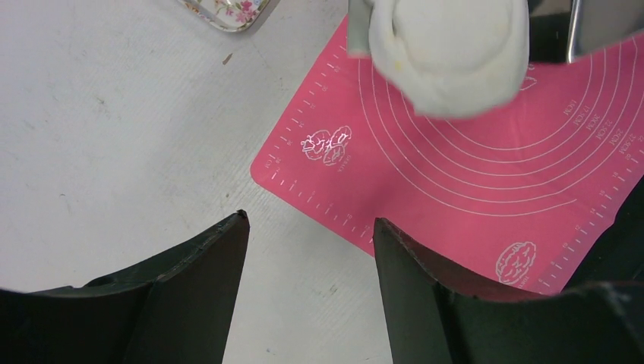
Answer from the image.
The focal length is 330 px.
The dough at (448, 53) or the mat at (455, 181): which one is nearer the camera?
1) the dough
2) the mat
1)
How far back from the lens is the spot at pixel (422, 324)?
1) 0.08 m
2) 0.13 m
1)
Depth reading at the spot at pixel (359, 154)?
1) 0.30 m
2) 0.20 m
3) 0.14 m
1)
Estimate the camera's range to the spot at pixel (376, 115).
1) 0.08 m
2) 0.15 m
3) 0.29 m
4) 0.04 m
3)
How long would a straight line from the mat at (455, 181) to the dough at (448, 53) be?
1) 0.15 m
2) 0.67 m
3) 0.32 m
1)
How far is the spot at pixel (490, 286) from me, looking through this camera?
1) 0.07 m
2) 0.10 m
1)
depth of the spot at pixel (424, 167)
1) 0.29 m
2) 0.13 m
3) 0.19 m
1)
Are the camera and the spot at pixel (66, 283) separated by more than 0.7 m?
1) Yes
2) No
2)
